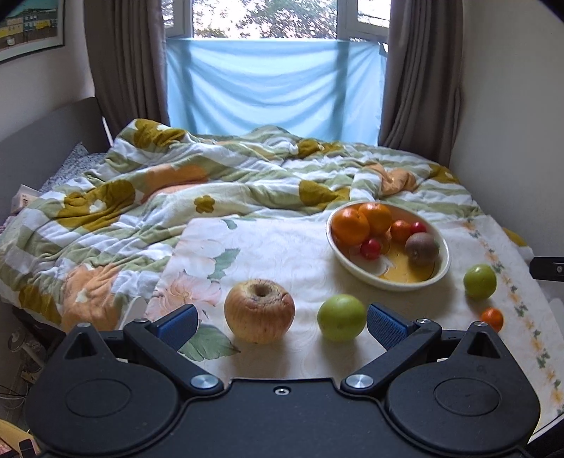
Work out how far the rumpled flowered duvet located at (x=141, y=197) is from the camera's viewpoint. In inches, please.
32.9 inches
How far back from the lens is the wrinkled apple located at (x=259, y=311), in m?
0.234 meters
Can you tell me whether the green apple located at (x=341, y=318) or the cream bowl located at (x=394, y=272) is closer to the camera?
The green apple
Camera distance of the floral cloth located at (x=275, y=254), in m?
0.378 meters
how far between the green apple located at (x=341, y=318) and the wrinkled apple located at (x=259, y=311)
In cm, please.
8.1 centimeters
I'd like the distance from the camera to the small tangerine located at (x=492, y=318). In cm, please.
24.9 centimeters
